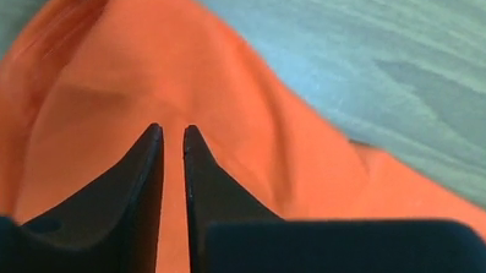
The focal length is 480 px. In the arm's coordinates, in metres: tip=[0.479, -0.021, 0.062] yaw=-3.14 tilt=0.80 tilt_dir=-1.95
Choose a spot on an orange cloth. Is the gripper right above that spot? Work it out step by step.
Orange cloth: at (121, 54)
Spot straight below the gripper: (147, 117)
Error right in the image: about -0.009 m
Error up in the image: about 0.024 m
Image right, in the arm's axes = (cos(yaw), sin(yaw)) = (cos(-3.14), sin(-3.14)) = (-1.000, -0.002)
Image up, in the arm's axes = (-sin(yaw), cos(yaw)) = (0.002, -1.000)
Move = error right * image right + error up * image up = -0.009 * (-1.000, -0.002) + 0.024 * (0.002, -1.000) = (0.009, -0.024) m
Goal = tip + move = (0.479, -0.021) + (0.009, -0.024) = (0.488, -0.045) m
Length of the move = sqrt(0.009^2 + (-0.024)^2) = 0.026 m
Lined up (within 0.02 m)? 0.026 >= 0.02, so no
